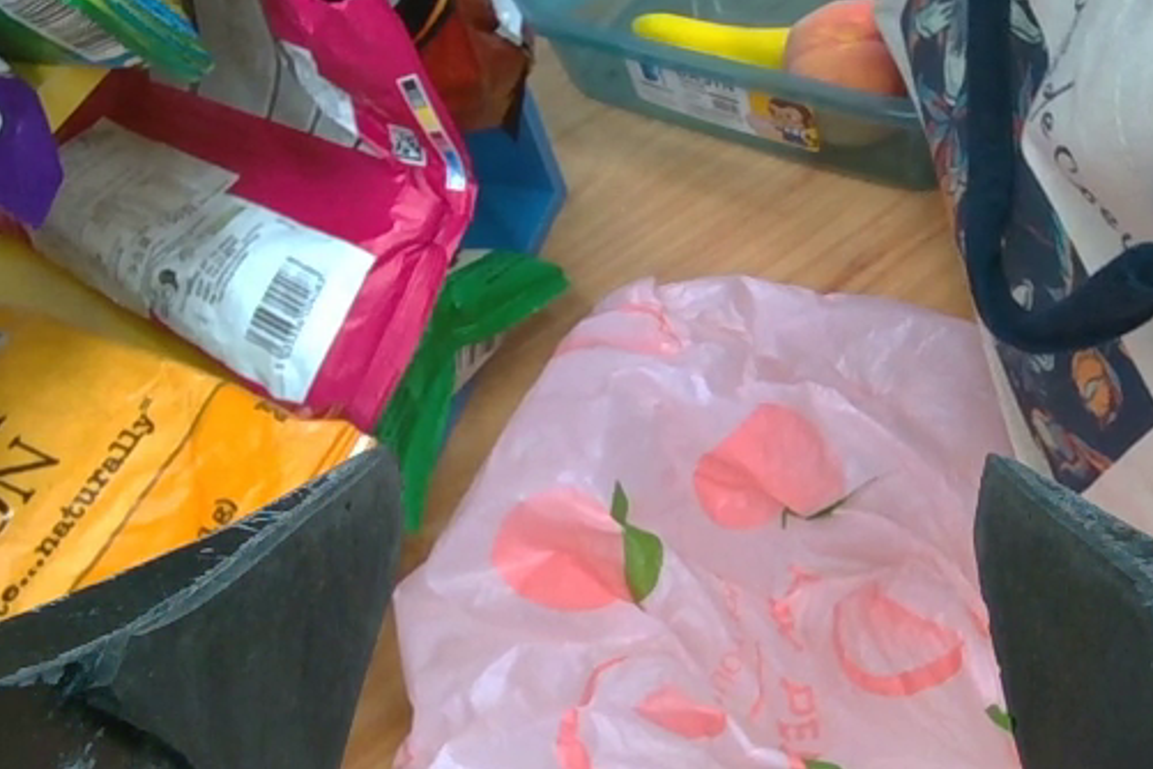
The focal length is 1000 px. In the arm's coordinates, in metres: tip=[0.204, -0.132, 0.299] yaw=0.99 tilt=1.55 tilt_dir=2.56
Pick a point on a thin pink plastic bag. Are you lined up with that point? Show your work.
Thin pink plastic bag: pixel (707, 689)
Spot straight below the gripper: (798, 761)
Error right in the picture ≈ -0.027 m
Error up in the picture ≈ 0.024 m
Picture right, in the arm's axes = (cos(yaw), sin(yaw)) = (cos(0.99), sin(0.99)) = (0.549, 0.836)
Picture up, in the arm's axes = (-sin(yaw), cos(yaw)) = (-0.836, 0.549)
Move = error right · picture right + error up · picture up = -0.027 · (0.549, 0.836) + 0.024 · (-0.836, 0.549) = (-0.035, -0.009) m
Target = tip + move = (0.204, -0.132) + (-0.035, -0.009) = (0.169, -0.141) m
Distance to move = √((-0.035)² + (-0.009)²) = 0.036 m
Lined up (within 0.02 m)? 0.036 ≥ 0.02, so no
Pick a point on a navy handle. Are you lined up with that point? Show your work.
Navy handle: pixel (1119, 298)
Spot straight below the gripper: (798, 761)
Error right in the picture ≈ 0.090 m
Error up in the picture ≈ 0.073 m
Picture right, in the arm's axes = (cos(yaw), sin(yaw)) = (cos(0.99), sin(0.99)) = (0.549, 0.836)
Picture up, in the arm's axes = (-sin(yaw), cos(yaw)) = (-0.836, 0.549)
Move = error right · picture right + error up · picture up = 0.090 · (0.549, 0.836) + 0.073 · (-0.836, 0.549) = (-0.012, 0.115) m
Target = tip + move = (0.204, -0.132) + (-0.012, 0.115) = (0.192, -0.017) m
Distance to move = √((-0.012)² + 0.115²) = 0.116 m
Lined up (within 0.02 m)? 0.116 ≥ 0.02, so no
